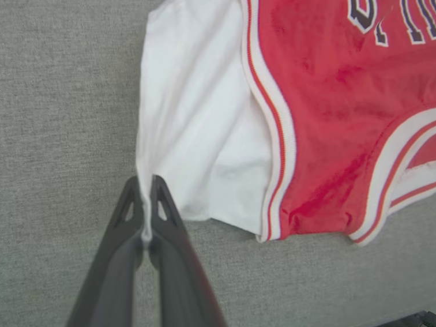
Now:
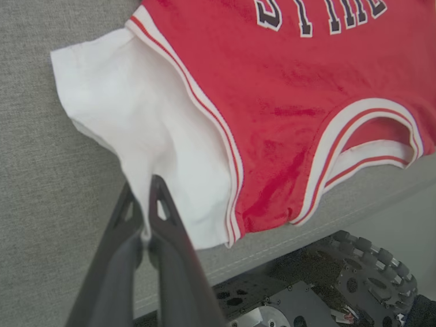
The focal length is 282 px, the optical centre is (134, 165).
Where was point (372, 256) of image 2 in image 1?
out of view
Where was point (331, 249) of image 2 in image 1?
[394, 320]
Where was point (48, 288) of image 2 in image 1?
out of view
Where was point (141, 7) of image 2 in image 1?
moved
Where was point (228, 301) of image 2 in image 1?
out of view
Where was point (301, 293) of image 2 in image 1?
out of view
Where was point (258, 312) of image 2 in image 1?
out of view
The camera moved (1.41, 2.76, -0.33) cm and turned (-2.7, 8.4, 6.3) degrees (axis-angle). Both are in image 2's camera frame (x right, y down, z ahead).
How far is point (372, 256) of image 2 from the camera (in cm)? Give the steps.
In image 1: out of view, so can't triangulate
Estimated depth ≈ 40.7 cm
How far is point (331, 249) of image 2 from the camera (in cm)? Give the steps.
In image 1: (394, 320)
Lens distortion: too large to triangulate
Estimated depth ≈ 43.9 cm
